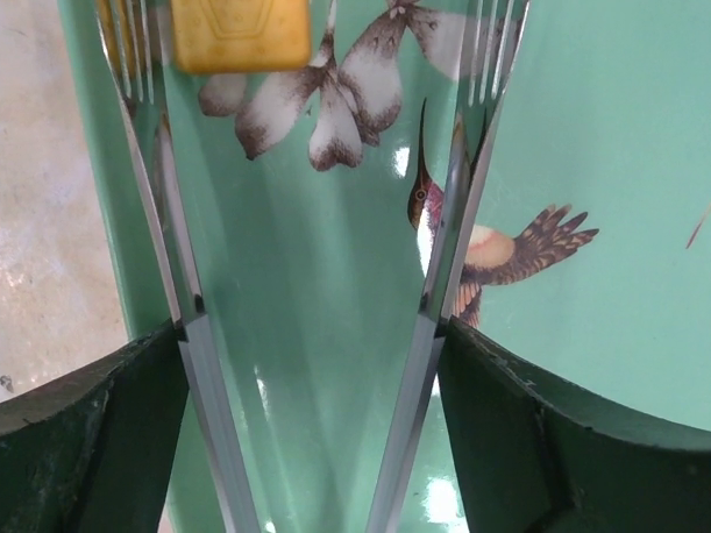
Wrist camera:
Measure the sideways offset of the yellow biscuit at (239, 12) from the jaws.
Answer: Left: 18 millimeters.
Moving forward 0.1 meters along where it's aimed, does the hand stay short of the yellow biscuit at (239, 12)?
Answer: Nope.
